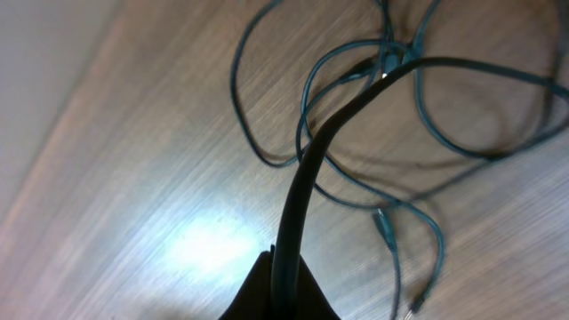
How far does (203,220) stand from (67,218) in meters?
0.281

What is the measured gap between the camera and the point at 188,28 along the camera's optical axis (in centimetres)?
37.0

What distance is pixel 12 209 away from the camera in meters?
0.544

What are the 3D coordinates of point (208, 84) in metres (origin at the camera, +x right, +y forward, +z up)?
(-0.093, 0.369, 0.096)

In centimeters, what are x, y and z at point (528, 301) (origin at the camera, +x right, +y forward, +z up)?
(24.0, 27.8, -13.8)

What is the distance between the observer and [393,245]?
0.315 metres

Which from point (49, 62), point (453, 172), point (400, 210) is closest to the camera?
point (453, 172)

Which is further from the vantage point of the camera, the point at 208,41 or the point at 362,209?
the point at 208,41

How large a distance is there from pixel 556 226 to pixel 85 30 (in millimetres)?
599

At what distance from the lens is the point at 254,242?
0.373 metres

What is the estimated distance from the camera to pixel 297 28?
322mm

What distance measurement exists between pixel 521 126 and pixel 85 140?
1.862 ft

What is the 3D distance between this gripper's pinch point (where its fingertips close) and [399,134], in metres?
0.246

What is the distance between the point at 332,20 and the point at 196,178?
258 millimetres

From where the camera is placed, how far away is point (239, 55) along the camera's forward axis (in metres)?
0.350

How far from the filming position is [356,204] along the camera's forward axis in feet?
1.059

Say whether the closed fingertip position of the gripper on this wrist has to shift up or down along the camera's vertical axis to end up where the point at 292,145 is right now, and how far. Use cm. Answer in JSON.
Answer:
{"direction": "up", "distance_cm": 5.1}

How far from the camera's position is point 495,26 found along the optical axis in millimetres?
261

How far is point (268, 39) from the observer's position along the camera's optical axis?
0.335 metres

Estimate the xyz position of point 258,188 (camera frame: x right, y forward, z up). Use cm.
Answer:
(-2.9, 36.2, -3.7)

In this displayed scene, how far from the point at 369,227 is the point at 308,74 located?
7.26 inches

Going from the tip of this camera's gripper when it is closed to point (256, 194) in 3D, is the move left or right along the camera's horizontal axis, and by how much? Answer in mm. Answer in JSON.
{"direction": "left", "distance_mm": 31}

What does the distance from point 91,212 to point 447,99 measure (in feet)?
1.756

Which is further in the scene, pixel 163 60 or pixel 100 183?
pixel 100 183

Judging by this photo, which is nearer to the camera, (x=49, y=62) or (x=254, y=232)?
(x=254, y=232)

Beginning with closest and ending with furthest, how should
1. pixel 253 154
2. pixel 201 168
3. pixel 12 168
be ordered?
pixel 253 154 < pixel 201 168 < pixel 12 168

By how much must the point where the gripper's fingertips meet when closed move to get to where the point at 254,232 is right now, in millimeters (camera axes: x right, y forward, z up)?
(-34, 276, -59)
